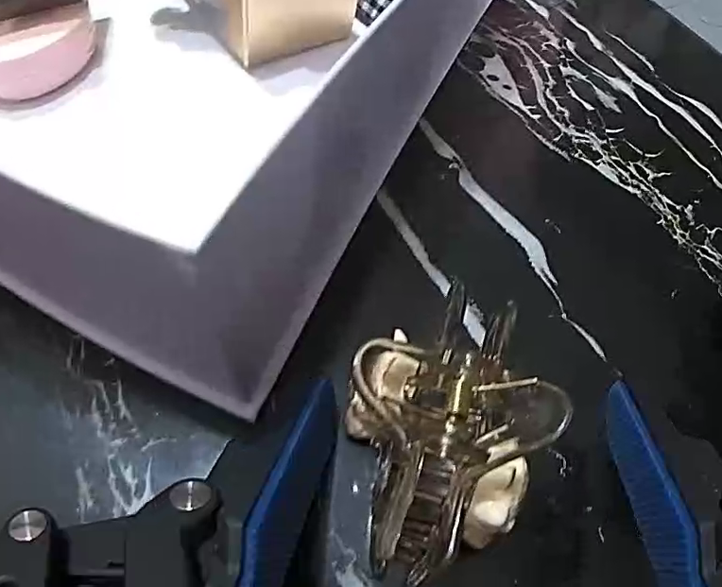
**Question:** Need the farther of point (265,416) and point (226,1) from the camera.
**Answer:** point (226,1)

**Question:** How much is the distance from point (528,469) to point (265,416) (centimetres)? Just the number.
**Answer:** 6.1

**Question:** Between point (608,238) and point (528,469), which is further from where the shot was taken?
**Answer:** point (608,238)

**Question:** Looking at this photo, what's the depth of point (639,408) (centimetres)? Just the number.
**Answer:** 9.9

